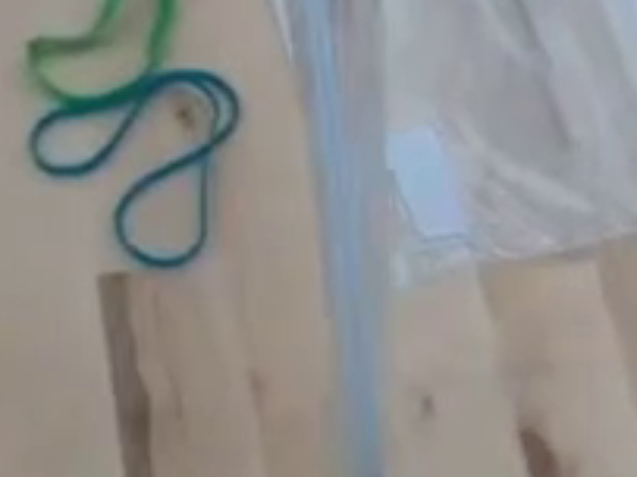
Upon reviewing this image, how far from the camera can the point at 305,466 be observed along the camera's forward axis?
1.057 ft

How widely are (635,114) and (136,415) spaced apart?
224 millimetres

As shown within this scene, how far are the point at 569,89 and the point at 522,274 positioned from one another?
83 mm

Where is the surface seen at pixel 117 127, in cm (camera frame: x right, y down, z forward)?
(-7.2, -3.9, 36.6)

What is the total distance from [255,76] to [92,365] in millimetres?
126

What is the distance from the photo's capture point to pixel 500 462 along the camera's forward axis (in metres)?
0.333

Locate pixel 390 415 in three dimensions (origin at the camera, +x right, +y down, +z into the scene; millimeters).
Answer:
(24, 59, 333)

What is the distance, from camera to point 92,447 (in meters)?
0.314

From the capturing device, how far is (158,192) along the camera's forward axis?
1.172 feet

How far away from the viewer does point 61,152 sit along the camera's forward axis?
35.8 centimetres

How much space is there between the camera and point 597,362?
355 millimetres

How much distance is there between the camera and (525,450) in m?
0.337

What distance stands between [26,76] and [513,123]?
0.180 m

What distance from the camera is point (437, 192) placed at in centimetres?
37.5

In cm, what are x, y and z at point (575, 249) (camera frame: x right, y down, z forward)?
(9.2, 0.5, 37.4)

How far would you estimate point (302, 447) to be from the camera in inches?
12.78

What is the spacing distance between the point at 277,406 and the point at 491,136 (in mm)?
134
